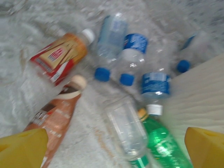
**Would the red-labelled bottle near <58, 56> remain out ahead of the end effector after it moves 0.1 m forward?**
yes

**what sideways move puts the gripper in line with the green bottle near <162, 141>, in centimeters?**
right: 9.0 cm

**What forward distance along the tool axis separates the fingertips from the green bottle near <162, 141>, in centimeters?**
roughly 11.6 cm

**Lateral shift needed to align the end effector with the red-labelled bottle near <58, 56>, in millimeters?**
left: 97 mm

